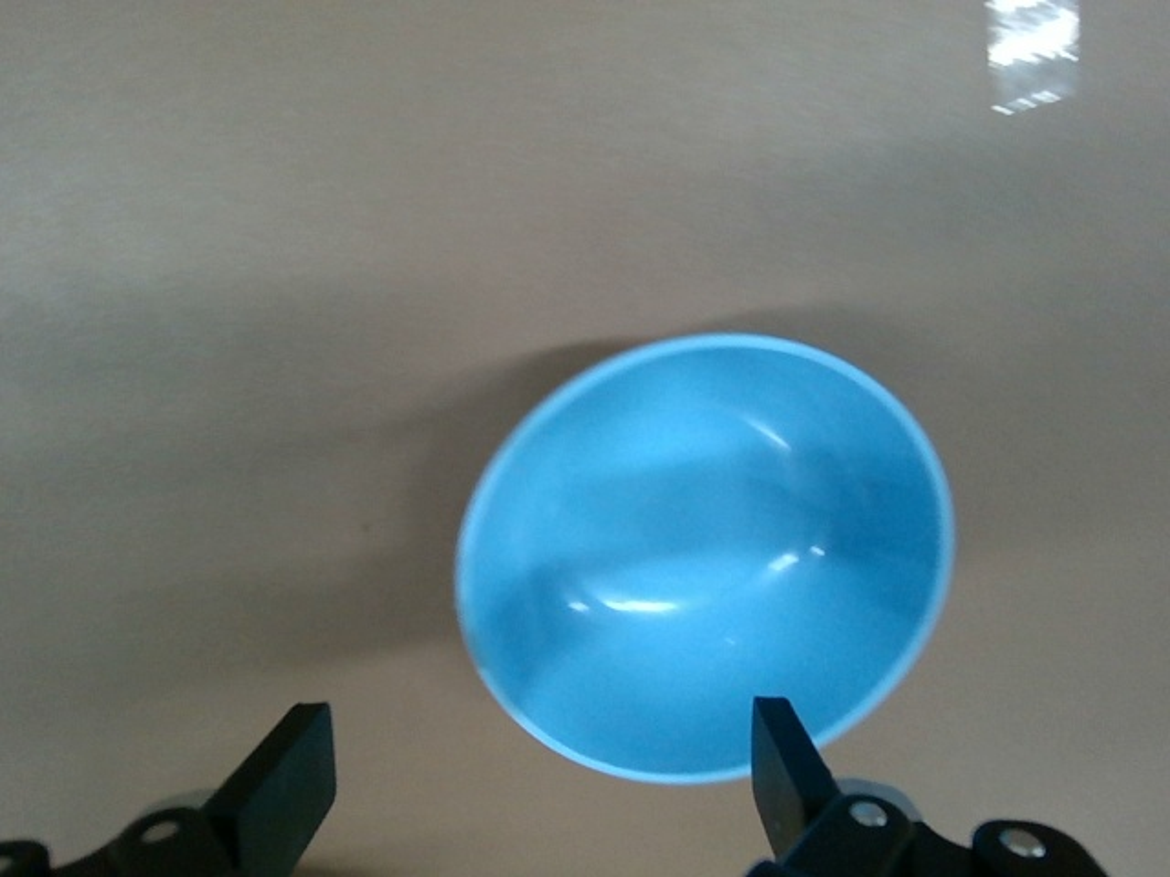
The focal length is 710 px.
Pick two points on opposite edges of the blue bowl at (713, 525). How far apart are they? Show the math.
Real size ≈ 13.1 cm
Edges: (468, 649), (938, 464)
Apparent size = √((938 − 468)² + (649 − 464)²) = 505 px
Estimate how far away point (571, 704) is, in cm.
21.1
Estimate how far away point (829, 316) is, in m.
0.227
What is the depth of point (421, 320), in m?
0.215
